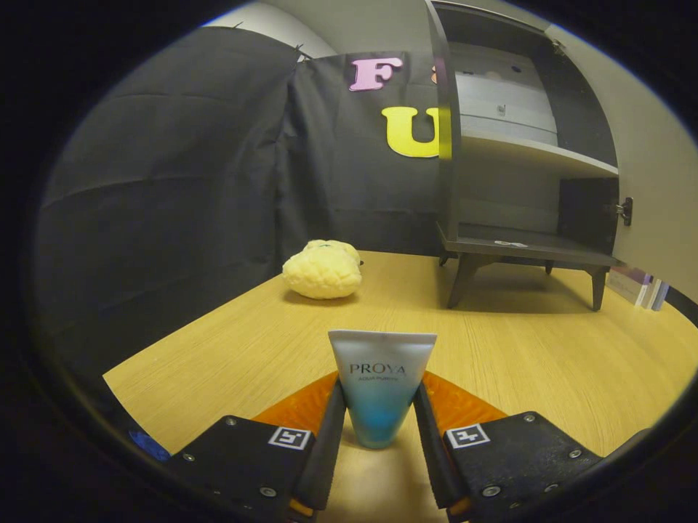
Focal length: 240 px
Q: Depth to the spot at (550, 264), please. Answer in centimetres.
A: 49.7 centimetres.
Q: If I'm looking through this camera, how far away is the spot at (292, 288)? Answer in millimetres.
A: 406 millimetres.
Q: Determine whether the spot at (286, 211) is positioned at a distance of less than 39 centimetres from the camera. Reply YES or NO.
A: NO.
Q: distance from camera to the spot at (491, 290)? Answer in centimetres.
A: 43.4 centimetres.
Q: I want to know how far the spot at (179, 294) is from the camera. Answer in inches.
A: 23.5 inches.
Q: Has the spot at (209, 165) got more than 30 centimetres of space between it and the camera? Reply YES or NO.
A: YES.
